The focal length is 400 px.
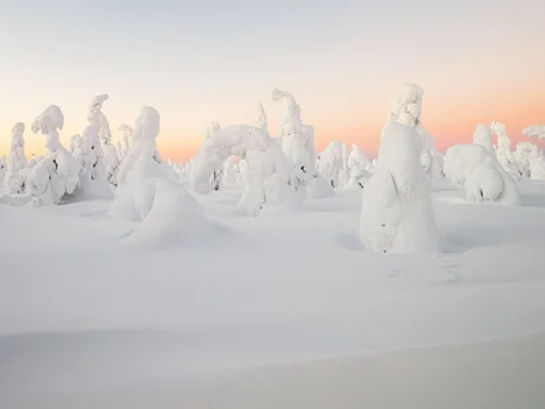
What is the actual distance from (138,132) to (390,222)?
12.0 meters

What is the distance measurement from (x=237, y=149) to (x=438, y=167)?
83.2 feet

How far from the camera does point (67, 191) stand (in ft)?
64.7

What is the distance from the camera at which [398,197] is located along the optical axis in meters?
7.59

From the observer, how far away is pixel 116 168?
3064 cm

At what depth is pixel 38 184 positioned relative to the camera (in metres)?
18.4

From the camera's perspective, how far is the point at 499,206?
12.3 meters

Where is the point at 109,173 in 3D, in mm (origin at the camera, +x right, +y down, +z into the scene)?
(-12235, -2296, 29560)

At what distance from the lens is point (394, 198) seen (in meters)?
7.54

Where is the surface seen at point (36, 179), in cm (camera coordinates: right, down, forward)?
(-1116, -119, 1842)

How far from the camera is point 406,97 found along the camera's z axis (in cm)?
1927

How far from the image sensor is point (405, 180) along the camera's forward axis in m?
7.48

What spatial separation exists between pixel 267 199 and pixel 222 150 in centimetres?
206

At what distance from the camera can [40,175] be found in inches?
725

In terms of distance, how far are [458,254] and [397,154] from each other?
2073 millimetres

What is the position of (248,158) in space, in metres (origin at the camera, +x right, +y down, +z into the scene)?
(-0.75, -1.41, 12.41)
